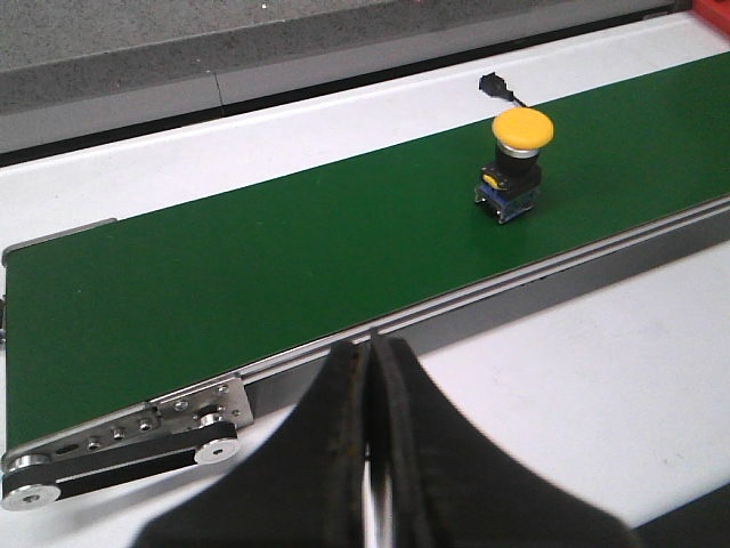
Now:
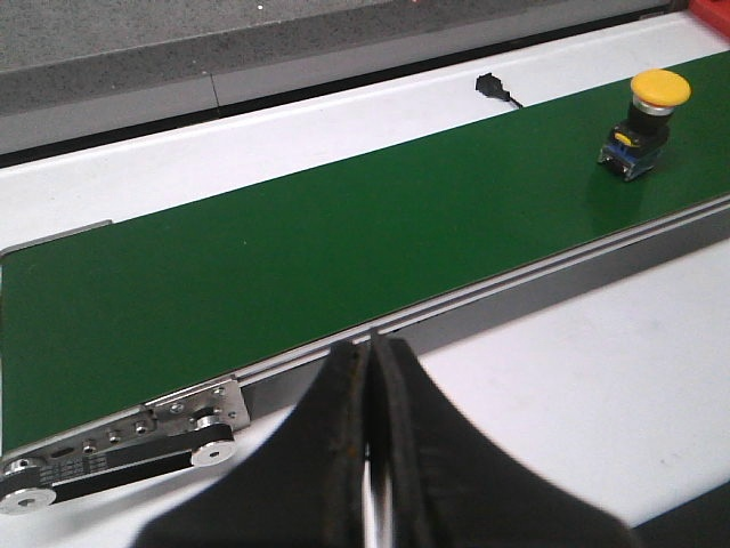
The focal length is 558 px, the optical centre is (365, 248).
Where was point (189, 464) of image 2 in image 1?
[193, 461]
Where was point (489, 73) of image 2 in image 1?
[493, 73]
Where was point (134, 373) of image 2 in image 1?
[138, 371]
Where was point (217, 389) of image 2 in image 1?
[220, 387]
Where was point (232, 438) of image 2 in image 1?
[235, 436]
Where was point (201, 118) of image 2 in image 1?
[204, 117]
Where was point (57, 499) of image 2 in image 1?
[61, 496]
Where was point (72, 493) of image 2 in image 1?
[76, 490]
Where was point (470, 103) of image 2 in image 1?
[473, 102]
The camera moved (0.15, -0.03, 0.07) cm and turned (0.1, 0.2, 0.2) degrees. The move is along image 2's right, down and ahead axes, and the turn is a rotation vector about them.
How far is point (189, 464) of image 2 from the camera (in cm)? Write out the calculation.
Match in image 1: (193, 461)
Lens distortion: small
Corrected for the turn = (193, 461) rotated by (-0.1, -0.2, -0.2) degrees = (191, 463)
Shift in x = 191 - 189 = 2 px, too small to triangulate
Depth: about 33.4 cm
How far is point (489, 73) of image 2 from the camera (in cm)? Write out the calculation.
Match in image 1: (493, 73)
Lens distortion: small
Corrected for the turn = (493, 73) rotated by (-0.1, -0.2, -0.2) degrees = (490, 74)
Shift in x = 490 - 489 = 1 px, too small to triangulate
Depth: about 61.8 cm
